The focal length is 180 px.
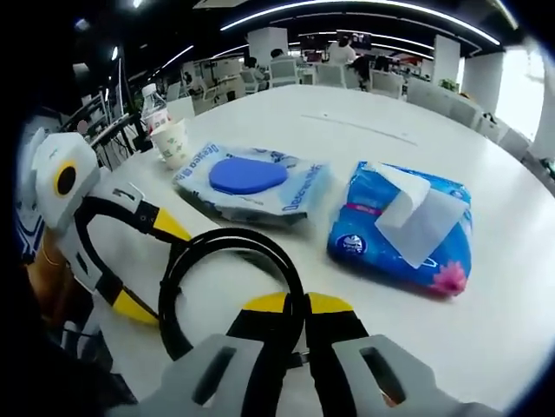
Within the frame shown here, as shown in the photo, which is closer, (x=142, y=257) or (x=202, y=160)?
(x=142, y=257)

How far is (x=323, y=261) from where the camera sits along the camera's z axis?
0.501 ft

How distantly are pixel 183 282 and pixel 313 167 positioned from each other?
19.8cm

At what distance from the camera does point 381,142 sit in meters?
0.304

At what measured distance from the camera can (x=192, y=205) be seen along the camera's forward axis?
0.215 meters

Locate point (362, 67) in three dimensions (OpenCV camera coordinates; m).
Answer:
(0.873, -1.769, 1.625)

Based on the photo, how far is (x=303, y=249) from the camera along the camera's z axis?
0.162 meters

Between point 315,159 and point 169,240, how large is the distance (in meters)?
0.220

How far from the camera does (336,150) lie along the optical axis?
283mm

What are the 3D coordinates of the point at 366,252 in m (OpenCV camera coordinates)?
(0.056, 0.031, 0.128)

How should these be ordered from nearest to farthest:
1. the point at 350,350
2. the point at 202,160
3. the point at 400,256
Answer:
the point at 350,350 < the point at 400,256 < the point at 202,160

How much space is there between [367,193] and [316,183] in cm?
6.7

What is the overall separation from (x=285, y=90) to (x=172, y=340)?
947mm

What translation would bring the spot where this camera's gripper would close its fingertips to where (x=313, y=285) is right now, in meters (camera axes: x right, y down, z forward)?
(0.007, 0.004, 0.010)

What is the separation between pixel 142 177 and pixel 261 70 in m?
2.913

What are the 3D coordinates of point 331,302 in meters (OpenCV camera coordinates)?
(0.023, 0.052, 0.094)

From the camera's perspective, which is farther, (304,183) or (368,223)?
(304,183)

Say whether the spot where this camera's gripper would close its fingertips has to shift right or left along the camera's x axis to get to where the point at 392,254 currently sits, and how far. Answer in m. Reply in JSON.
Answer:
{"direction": "right", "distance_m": 0.064}

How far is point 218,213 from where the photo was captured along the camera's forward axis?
202 mm

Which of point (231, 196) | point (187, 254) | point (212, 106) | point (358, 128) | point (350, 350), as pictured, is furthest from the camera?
point (212, 106)

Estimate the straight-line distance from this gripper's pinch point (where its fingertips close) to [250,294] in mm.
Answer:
47

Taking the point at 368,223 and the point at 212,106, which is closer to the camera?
the point at 368,223

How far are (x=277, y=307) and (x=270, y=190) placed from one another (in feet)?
0.464

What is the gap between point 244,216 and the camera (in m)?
0.189

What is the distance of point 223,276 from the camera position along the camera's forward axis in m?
0.147

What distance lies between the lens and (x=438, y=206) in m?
0.102

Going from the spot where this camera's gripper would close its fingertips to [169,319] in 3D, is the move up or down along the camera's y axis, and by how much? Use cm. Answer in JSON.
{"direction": "down", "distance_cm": 3.2}
